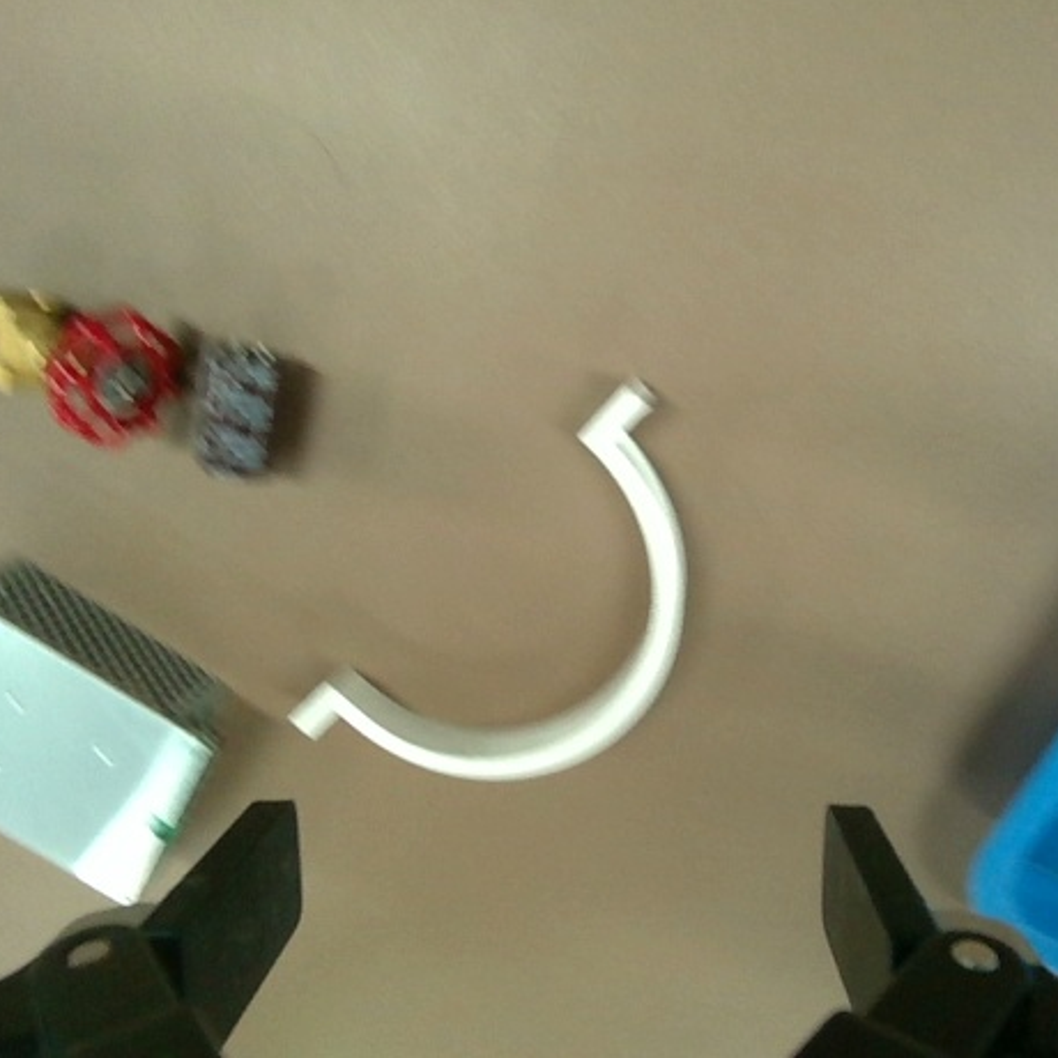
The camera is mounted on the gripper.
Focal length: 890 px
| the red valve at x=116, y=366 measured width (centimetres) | 4 |
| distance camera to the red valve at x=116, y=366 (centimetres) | 32 |
